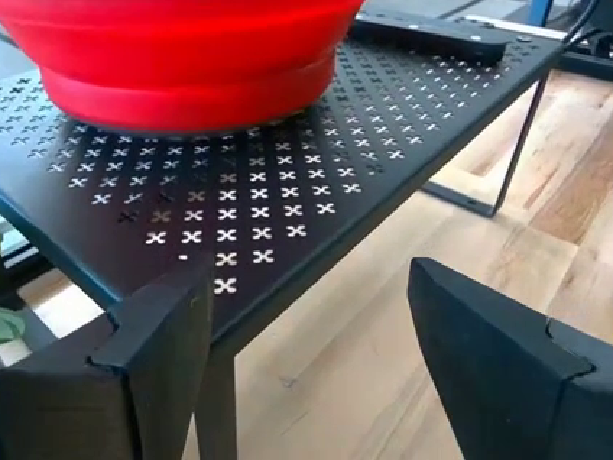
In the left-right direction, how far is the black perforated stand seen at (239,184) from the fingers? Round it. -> Left: 2 cm
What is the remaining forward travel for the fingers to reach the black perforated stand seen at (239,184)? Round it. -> ~8 cm
